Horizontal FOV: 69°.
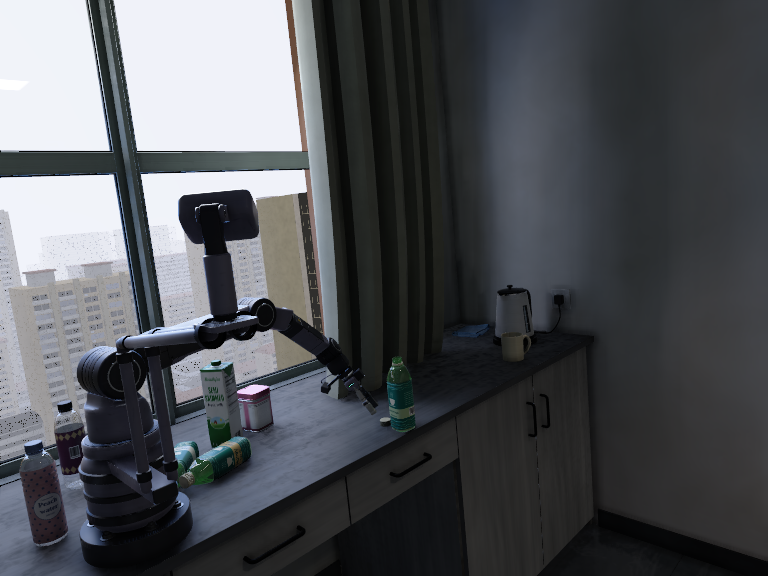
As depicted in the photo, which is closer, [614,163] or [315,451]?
[315,451]

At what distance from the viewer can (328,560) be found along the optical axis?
221.2 cm

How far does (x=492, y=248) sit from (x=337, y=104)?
3.630 ft

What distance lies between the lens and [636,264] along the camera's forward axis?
2138mm

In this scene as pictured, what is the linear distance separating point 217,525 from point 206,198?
74.8cm

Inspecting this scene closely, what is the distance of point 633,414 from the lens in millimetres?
2245

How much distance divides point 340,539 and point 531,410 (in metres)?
0.92

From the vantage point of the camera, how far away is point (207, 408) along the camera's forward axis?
1515 mm

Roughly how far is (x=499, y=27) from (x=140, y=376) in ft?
6.74

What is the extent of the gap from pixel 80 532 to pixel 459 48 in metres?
2.31

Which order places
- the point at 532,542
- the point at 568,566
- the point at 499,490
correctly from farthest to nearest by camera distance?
the point at 568,566
the point at 532,542
the point at 499,490

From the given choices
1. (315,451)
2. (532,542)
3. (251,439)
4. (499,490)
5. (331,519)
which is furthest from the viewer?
(532,542)

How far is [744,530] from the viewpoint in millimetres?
2029

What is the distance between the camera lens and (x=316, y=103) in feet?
5.39

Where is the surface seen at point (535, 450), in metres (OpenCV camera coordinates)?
(0.554, 0.594, 2.044)

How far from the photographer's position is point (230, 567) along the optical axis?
1.16m

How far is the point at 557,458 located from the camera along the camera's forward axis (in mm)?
2167

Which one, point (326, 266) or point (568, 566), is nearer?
point (326, 266)

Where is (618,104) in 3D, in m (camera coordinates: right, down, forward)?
(0.874, -0.684, 2.085)

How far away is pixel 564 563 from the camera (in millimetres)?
2209

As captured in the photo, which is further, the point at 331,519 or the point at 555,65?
the point at 555,65

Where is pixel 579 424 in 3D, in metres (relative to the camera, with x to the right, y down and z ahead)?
(0.802, 0.560, 2.293)

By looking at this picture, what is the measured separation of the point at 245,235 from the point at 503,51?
6.592ft
